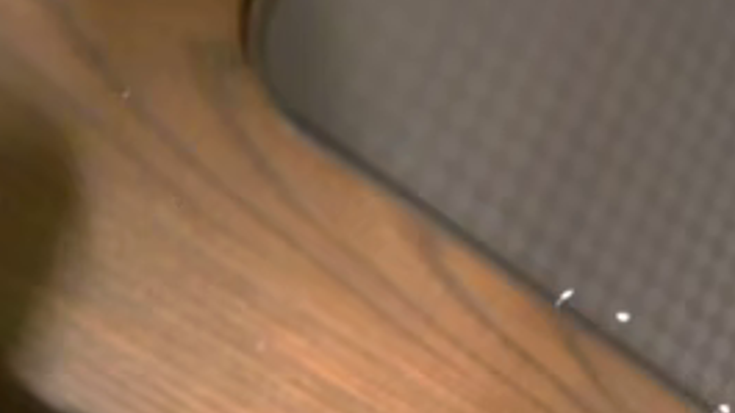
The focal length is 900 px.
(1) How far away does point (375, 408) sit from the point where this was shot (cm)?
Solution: About 39.6 cm
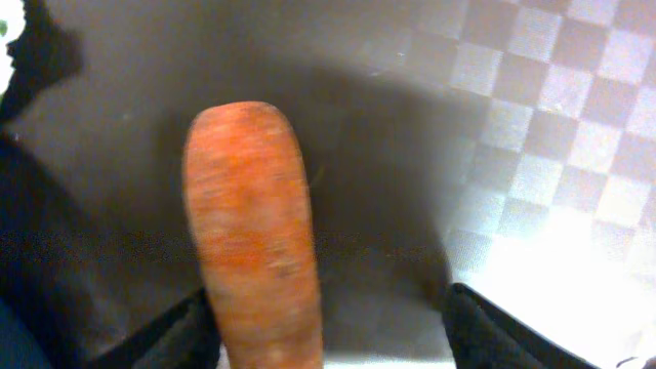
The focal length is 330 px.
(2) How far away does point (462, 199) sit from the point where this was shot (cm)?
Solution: About 9.6 cm
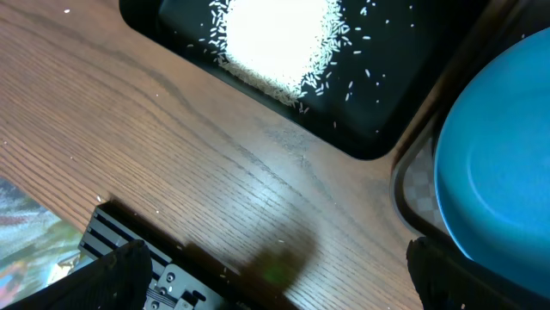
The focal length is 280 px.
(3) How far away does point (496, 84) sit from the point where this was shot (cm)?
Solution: About 21.2 cm
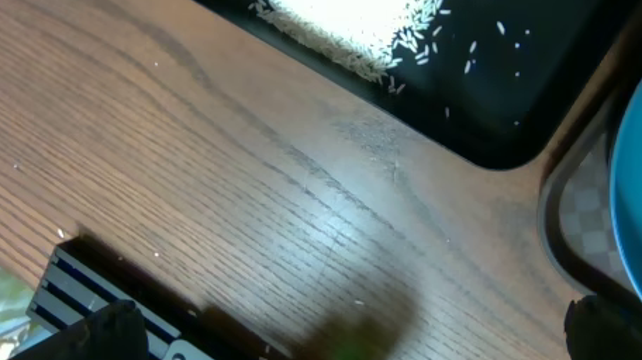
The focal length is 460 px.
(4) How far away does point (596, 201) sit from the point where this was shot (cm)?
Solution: About 23.9 cm
